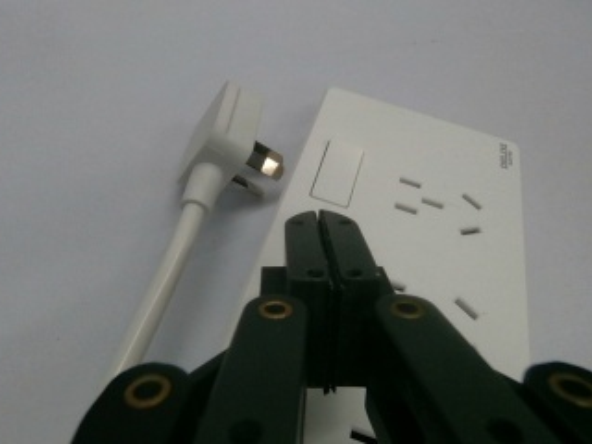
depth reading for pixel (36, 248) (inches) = 5.4
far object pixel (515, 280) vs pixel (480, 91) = pixel (480, 91)
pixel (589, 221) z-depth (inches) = 7.4
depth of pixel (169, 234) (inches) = 5.9
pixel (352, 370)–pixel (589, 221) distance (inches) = 6.5
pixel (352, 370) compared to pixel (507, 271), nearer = pixel (352, 370)
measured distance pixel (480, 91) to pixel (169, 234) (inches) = 7.5
